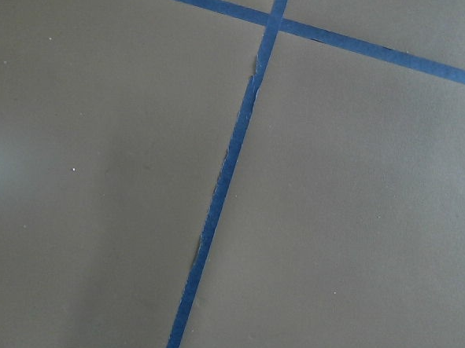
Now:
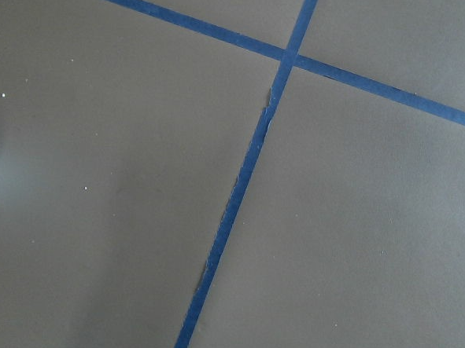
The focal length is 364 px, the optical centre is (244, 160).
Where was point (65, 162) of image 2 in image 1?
[51, 144]
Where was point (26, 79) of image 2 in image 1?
[5, 61]
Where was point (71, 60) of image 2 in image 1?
[50, 38]
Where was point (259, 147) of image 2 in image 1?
[248, 117]
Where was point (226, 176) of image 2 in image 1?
[216, 149]
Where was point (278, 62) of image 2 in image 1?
[263, 27]
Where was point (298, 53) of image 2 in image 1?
[283, 16]
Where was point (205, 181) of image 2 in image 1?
[195, 156]
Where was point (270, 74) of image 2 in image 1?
[255, 40]
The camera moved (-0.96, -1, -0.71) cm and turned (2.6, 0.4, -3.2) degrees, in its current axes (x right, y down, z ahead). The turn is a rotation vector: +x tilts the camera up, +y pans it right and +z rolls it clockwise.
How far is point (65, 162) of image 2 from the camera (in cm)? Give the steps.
In image 1: (51, 144)
Lens distortion: small
Corrected for the turn = (51, 144) rotated by (-2.6, -0.4, 3.2) degrees = (49, 150)
Disparity in x = 49 - 65 = -16 px
Pixels from centre = 49 - 244 = -195 px
Depth = (focal length * move right - pixels from centre * move ahead) / disparity = (364 * (-0.96) - (-195) * (-0.71)) / (-16) = (-349.44 - 138.45) / (-16) = -487.89 / (-16) = 30.5 cm
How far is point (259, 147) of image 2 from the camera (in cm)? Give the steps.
In image 1: (248, 117)
Lens distortion: small
Corrected for the turn = (248, 117) rotated by (-2.6, -0.4, 3.2) degrees = (247, 134)
Disparity in y = 134 - 147 = -13 px
Pixels from centre = 134 - 160 = -26 px
Depth = (focal length * move down - pixels from centre * move ahead) / disparity = (364 * (-1) - (-26) * (-0.71)) / (-13) = (-364 - 18.46) / (-13) = -382.46 / (-13) = 29.4 cm
